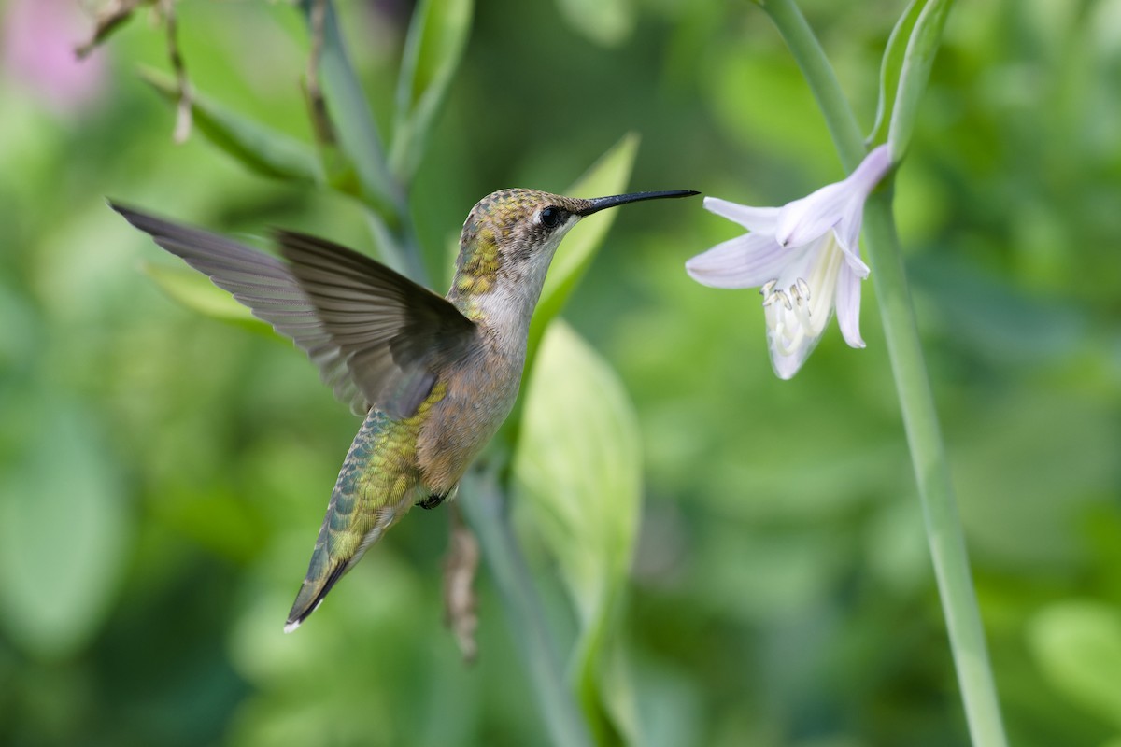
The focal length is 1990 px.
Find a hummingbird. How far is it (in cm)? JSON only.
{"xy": [397, 351], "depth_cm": 30.2}
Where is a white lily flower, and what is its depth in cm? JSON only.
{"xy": [800, 262], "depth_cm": 29.6}
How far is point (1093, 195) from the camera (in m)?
0.419
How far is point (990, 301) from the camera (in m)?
0.414
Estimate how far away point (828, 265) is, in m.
0.297
